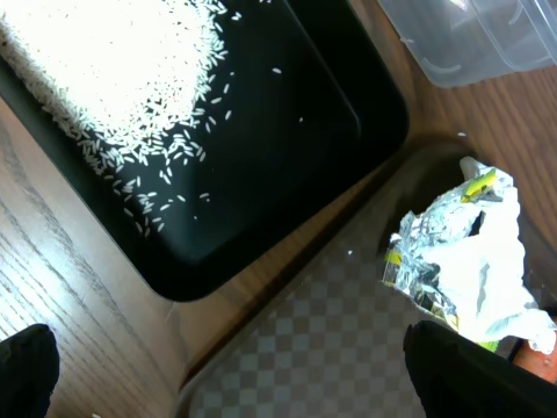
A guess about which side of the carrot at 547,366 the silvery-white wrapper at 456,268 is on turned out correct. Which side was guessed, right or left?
Left

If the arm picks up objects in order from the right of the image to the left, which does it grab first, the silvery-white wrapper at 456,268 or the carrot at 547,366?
The carrot

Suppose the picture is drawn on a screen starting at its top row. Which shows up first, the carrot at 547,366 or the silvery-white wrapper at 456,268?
The silvery-white wrapper

